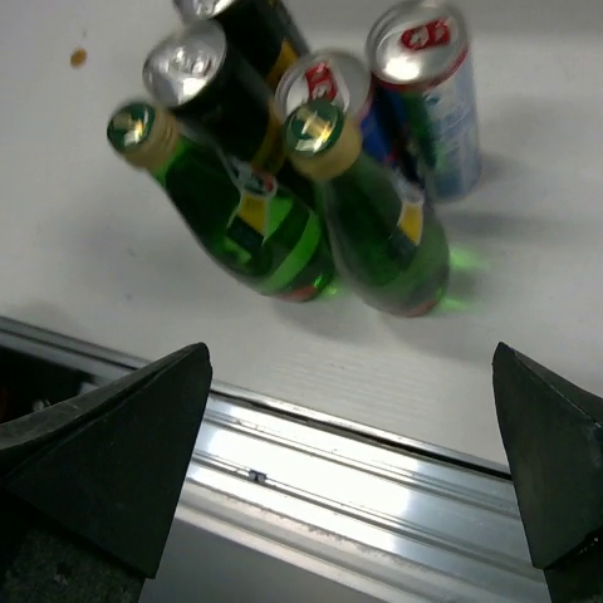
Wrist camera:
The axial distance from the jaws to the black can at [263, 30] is 225mm.
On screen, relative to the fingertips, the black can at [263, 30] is higher.
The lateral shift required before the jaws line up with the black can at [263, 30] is 58mm to the left.
